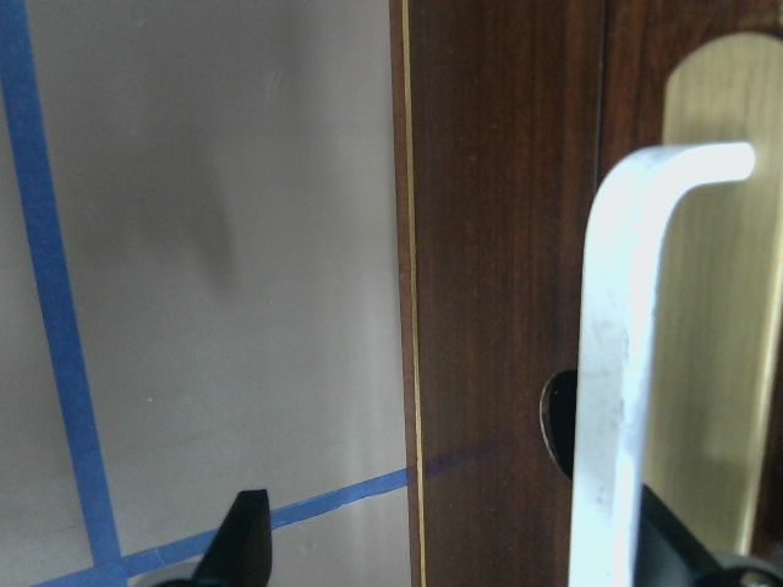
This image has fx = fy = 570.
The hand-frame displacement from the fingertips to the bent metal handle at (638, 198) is 1.4 in right, 3.2 in up and 1.5 in back.
